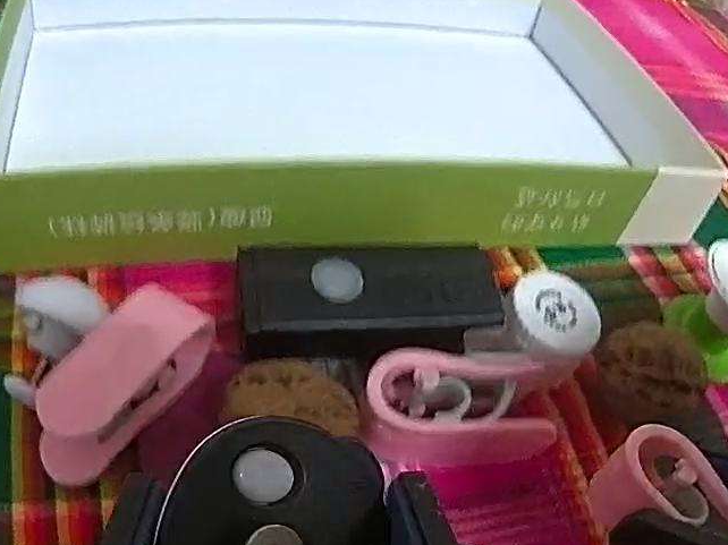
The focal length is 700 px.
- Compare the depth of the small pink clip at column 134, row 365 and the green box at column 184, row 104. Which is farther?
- The green box
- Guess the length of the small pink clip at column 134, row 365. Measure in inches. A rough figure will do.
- 2 inches
